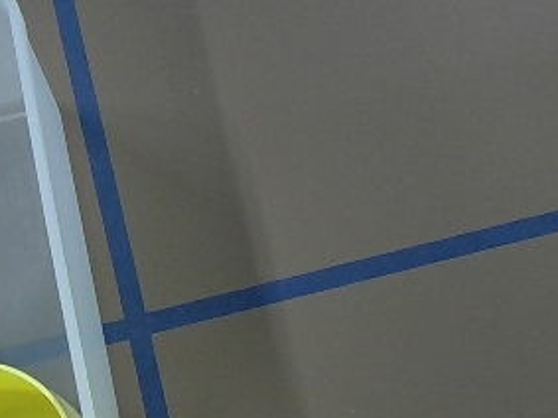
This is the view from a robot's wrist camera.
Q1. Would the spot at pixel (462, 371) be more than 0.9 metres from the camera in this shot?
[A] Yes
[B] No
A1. B

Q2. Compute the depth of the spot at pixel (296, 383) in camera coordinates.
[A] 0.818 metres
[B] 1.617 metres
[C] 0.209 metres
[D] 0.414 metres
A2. D

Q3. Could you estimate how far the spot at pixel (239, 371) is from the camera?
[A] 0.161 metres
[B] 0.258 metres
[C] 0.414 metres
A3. C

